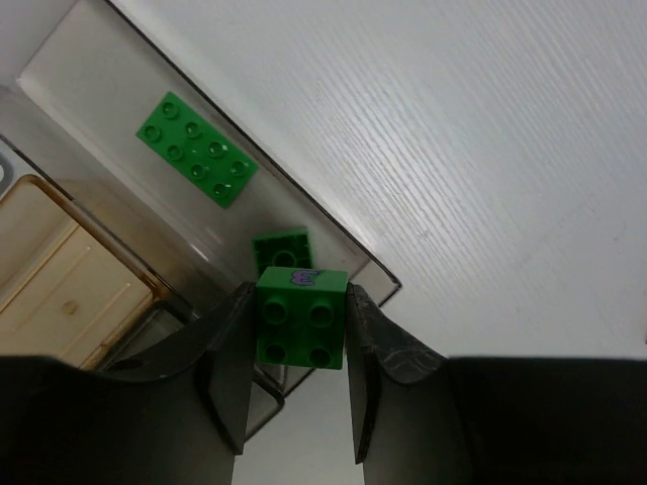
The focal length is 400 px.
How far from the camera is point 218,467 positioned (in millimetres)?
89

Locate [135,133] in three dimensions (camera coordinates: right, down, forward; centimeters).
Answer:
(-10.0, -6.2, 21.8)

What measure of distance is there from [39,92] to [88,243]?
0.294 feet

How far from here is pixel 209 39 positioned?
0.222 m

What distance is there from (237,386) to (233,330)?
0.67 inches

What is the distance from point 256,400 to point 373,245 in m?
0.112

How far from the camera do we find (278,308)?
0.452ft

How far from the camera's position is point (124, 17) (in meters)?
0.218

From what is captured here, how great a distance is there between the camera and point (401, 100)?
228 mm

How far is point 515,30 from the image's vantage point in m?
0.221

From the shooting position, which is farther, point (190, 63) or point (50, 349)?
point (50, 349)

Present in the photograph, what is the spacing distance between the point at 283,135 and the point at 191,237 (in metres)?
0.083

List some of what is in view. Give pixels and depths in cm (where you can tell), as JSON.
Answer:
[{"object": "small green square plastic brick", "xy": [301, 297], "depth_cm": 13.6}, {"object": "clear plastic bin", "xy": [94, 110]}, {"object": "flat green eight-stud plate", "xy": [197, 151], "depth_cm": 22.1}, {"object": "tan-tinted bin", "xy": [51, 267], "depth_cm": 24.2}]

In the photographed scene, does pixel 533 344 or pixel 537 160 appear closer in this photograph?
pixel 537 160

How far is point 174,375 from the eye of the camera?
0.062m

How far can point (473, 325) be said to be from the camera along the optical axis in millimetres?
254

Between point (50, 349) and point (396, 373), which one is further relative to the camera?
point (50, 349)

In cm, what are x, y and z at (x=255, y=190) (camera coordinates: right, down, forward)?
(-3.6, -3.3, 23.6)
